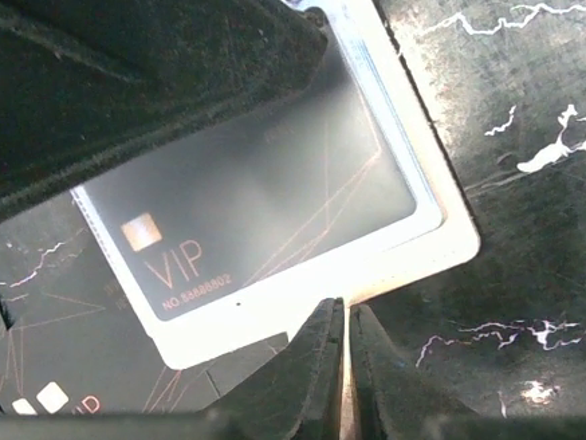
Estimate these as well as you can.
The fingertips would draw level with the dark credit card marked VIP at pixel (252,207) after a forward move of 24 millimetres.
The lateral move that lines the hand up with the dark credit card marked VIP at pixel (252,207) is 24 millimetres left.
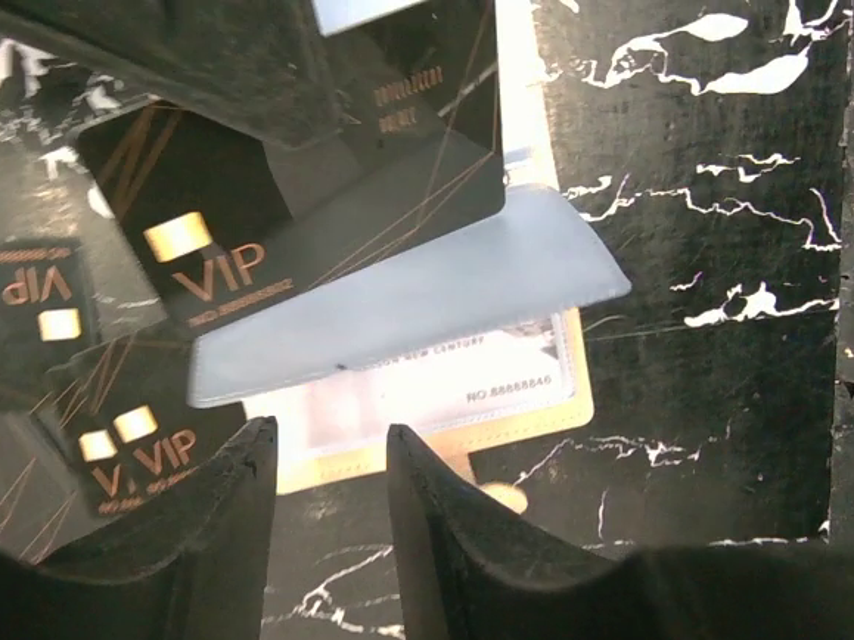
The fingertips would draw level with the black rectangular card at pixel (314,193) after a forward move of 32 millimetres.
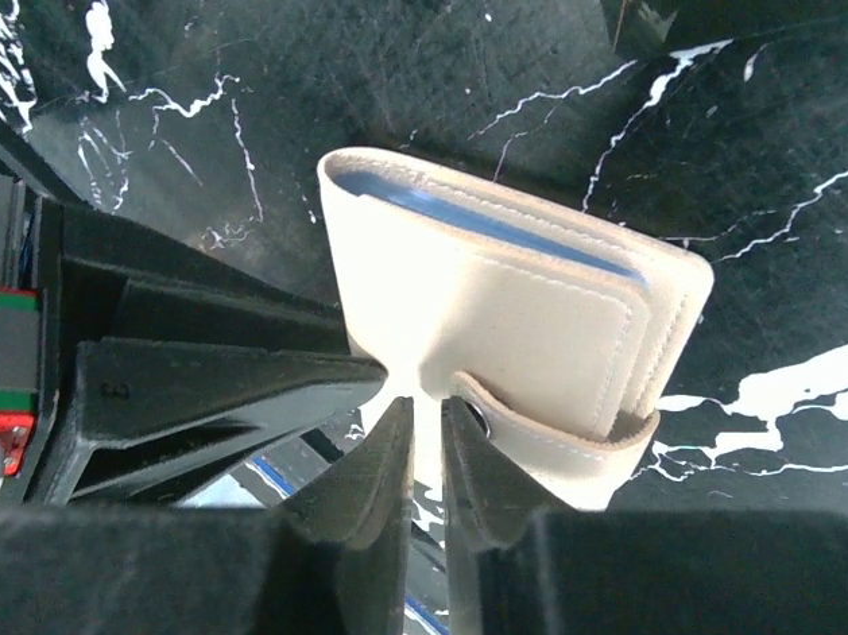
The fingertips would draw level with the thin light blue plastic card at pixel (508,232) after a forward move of 9 millimetres.
